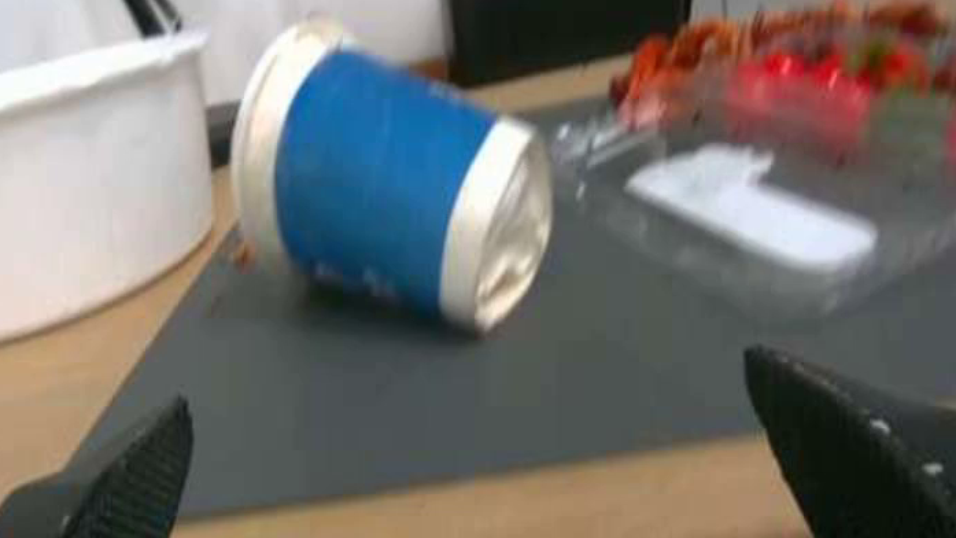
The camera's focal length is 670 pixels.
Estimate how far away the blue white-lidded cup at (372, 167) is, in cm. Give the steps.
True span: about 13.3 cm
Edge pixels: (236, 125), (552, 223)
Span in pixels = sqrt((552 - 236)^2 + (223 - 125)^2) = 331 px
Depth = focal length * true span / span in pixels = 670 * 13.3 / 331 = 26.9 cm
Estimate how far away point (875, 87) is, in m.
0.323
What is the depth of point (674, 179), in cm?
33.0
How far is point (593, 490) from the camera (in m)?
0.176
